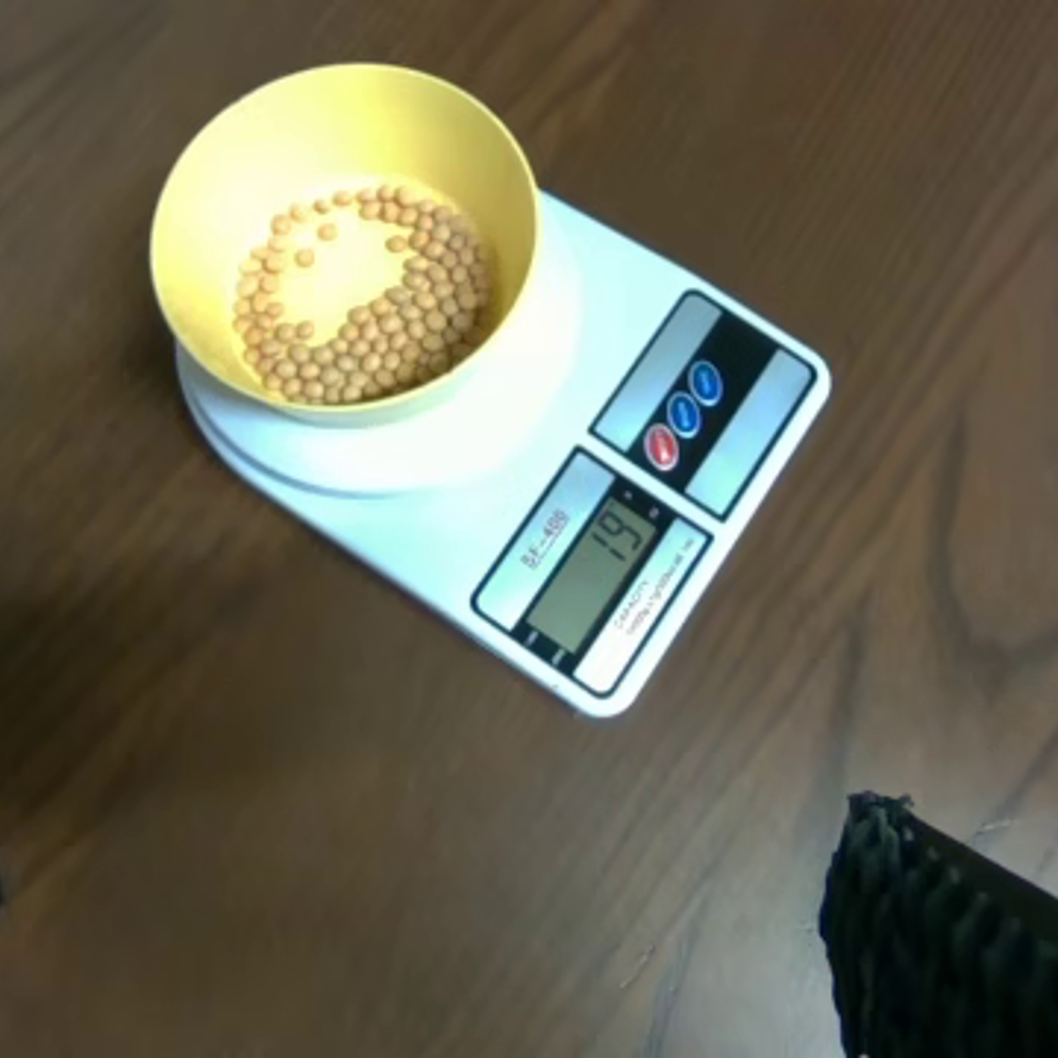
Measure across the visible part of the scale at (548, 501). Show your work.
Actual span ≈ 15.2 cm
Opposite edges: (377, 571), (606, 226)
Span in the image = √((606 − 377)² + (571 − 226)²) = 414 px
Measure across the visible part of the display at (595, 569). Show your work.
Actual span ≈ 5.1 cm
Opposite edges: (550, 636), (635, 512)
Span in the image = √((635 − 550)² + (636 − 512)²) = 150 px
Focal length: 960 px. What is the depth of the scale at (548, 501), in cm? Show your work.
Depth = focal length × actual span / span in the image = 960 × 15.2 / 414 = 35.2 cm
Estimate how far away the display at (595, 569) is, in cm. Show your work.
Depth = focal length × actual span / span in the image = 960 × 5.1 / 150 = 32.6 cm
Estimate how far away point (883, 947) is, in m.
0.09
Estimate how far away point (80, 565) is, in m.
0.35
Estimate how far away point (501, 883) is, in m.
0.31
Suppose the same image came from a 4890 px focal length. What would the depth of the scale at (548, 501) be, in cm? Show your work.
Depth = focal length × actual span / span in the image = 4890 × 15.2 / 414 = 179.5 cm
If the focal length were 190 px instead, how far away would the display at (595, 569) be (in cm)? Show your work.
Depth = focal length × actual span / span in the image = 190 × 5.1 / 150 = 6.5 cm
